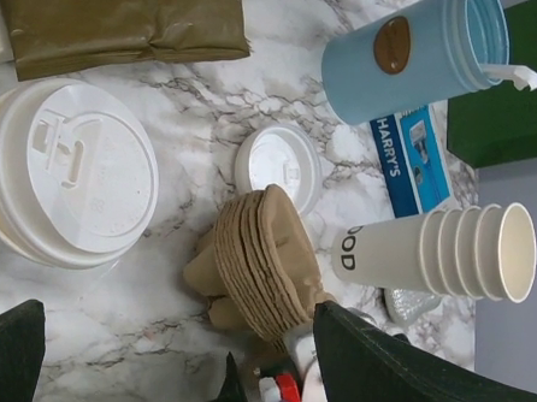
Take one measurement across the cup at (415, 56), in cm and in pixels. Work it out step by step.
Real span ≈ 9.6 cm
Edge pixels: (402, 10), (428, 102)
Apparent span = √((428 − 402)² + (102 − 10)²) = 96 px
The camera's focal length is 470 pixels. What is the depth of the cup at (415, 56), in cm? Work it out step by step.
Depth = focal length × real span / apparent span = 470 × 9.6 / 96 = 47.0 cm
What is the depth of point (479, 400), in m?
0.070
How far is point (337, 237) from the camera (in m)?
0.533
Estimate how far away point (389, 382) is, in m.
0.091
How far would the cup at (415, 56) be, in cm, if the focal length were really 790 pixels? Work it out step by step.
Depth = focal length × real span / apparent span = 790 × 9.6 / 96 = 79.0 cm
